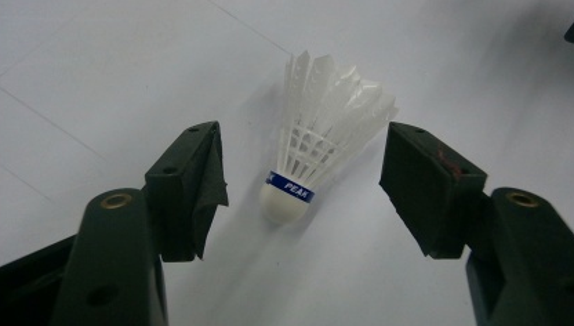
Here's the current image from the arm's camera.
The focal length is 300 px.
The shuttlecock @ (320,136) appears at a camera distance of 13.9 cm.
The spot at pixel (191,107) appears at a camera distance of 17.5 cm.
The spot at pixel (239,158) appears at a camera distance of 17.1 cm.
